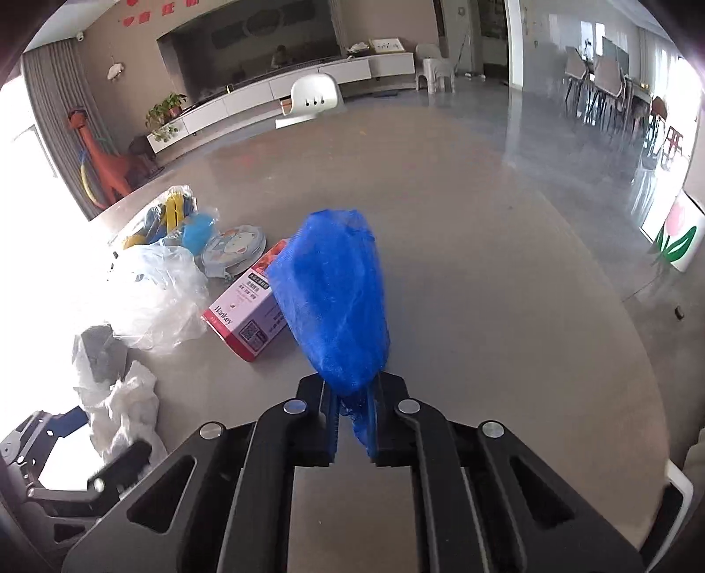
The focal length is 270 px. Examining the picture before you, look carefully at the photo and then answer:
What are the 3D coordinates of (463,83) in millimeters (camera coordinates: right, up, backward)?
(1355, 2552, -2413)

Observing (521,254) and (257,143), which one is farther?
(257,143)

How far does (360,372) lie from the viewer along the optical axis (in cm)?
9.2

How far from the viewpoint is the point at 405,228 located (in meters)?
0.19

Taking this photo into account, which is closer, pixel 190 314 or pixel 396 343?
pixel 396 343

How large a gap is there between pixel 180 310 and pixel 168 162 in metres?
3.02

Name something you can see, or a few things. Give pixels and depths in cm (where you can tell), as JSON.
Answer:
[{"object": "white chair", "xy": [315, 99], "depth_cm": 114.2}, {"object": "grey floor", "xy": [588, 198]}, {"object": "blue mesh bag", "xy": [331, 300]}, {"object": "round cartoon-printed pouch", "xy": [236, 251], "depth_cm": 19.4}, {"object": "crumpled clear plastic bag", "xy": [154, 295]}, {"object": "pink-and-white Hankey box", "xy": [247, 315], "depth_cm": 13.4}]

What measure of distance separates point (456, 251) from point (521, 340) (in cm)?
7.4

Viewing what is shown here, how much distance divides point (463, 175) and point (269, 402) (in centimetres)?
24.8

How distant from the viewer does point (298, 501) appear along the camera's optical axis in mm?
90

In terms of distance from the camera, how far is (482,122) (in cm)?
137.9

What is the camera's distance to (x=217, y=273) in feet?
0.62

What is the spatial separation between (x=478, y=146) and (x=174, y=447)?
15.92 inches

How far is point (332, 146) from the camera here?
0.32 metres

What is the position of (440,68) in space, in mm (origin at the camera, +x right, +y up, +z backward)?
(823, 2110, -1839)

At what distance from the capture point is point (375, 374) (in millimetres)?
96

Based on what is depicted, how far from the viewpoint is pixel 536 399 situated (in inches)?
3.99

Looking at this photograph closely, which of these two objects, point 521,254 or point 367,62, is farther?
point 367,62
